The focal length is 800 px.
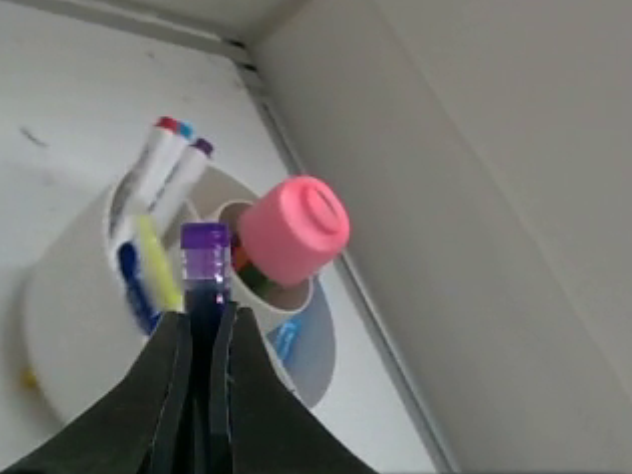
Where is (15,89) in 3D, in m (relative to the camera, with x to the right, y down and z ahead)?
(-0.191, -0.094, 0.485)

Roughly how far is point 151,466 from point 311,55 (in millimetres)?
717

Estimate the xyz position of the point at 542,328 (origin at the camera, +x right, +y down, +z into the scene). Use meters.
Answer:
(0.177, 0.072, 0.646)

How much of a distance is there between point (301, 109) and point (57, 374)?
1.527ft

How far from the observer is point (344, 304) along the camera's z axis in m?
0.648

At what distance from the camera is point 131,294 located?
32.4 centimetres

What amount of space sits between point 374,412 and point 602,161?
10.01 inches

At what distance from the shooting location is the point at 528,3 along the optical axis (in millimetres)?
641

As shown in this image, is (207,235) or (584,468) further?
(584,468)

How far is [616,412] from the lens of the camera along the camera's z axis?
2.017ft

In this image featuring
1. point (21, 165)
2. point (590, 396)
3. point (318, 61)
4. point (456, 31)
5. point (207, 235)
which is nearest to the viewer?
point (207, 235)

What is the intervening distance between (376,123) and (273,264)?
1.286 ft

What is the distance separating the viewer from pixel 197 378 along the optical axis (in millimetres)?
116

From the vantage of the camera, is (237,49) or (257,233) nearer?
(257,233)

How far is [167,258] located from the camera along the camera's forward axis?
14.38 inches

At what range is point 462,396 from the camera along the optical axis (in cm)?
68.3

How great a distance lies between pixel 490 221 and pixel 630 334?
136 mm

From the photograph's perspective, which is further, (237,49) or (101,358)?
(237,49)

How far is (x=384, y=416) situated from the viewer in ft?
1.978

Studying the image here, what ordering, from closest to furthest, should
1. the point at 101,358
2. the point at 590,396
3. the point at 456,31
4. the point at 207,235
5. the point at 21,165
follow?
the point at 207,235
the point at 101,358
the point at 21,165
the point at 590,396
the point at 456,31

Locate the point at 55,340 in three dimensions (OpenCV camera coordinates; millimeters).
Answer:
(-120, 48, 357)

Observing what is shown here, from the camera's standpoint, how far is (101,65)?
1.867 feet

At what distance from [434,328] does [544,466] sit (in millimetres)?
139
